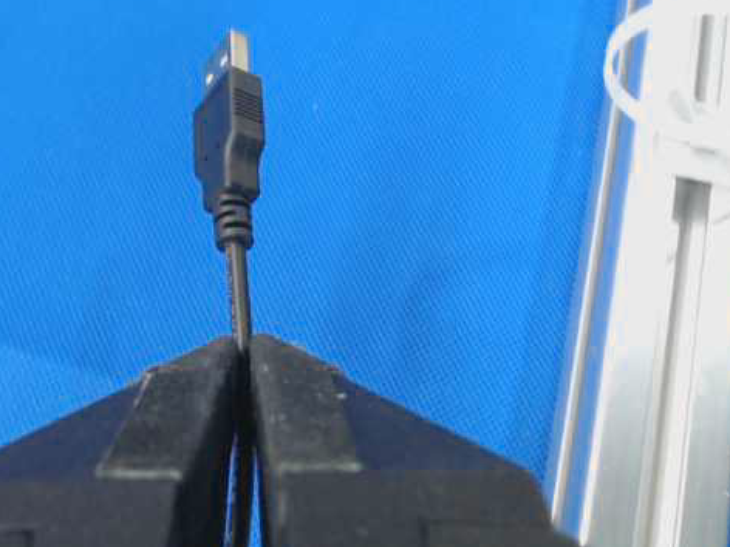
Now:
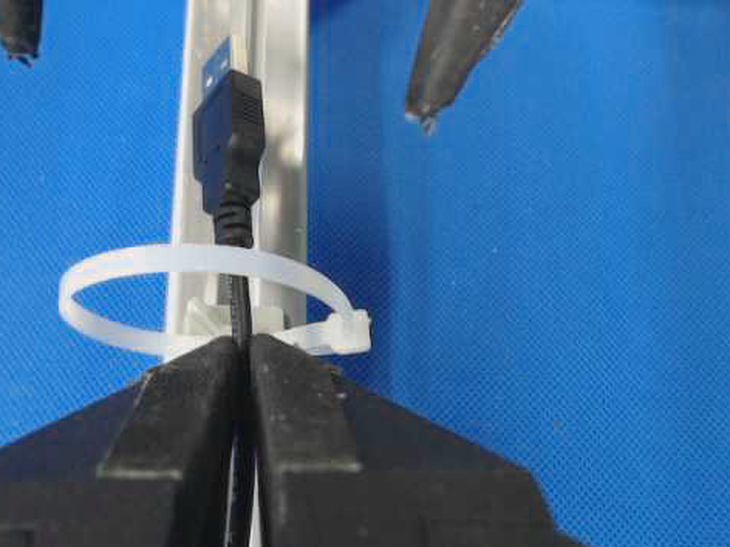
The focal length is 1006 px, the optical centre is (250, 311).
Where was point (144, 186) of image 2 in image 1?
[585, 11]
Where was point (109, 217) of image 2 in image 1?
[551, 31]
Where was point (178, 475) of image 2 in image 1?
on the gripper
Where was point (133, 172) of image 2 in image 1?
out of view
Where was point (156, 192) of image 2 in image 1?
[596, 19]
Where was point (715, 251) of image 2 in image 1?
out of view
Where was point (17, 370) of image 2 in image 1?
[462, 141]
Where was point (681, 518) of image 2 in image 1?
out of view
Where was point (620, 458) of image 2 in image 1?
out of view
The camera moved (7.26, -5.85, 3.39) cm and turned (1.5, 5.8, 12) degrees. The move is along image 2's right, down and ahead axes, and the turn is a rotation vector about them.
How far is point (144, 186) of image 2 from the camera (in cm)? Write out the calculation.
Same point in image 1: (585, 11)
Lens distortion: small
Without the rotation = (585, 11) rotated by (-1.5, -5.8, -12) degrees = (410, -4)
Disparity in x = 410 - 144 = 266 px
Pixels from centre = 410 - 250 = 160 px
Depth = (focal length * move right - pixels from centre * move ahead) / disparity = (1006 * 7.26 - 160 * 3.39) / 266 = (7303.56 - 542.4) / 266 = 6761.16 / 266 = 25.4 cm
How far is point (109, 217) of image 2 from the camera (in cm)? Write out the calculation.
Same point in image 1: (551, 31)
Lens distortion: small
Without the rotation = (551, 31) rotated by (-1.5, -5.8, -12) degrees = (382, 20)
Disparity in x = 382 - 109 = 273 px
Pixels from centre = 382 - 250 = 132 px
Depth = (focal length * move right - pixels from centre * move ahead) / disparity = (1006 * 7.26 - 132 * 3.39) / 273 = (7303.56 - 447.48) / 273 = 6856.08 / 273 = 25.1 cm
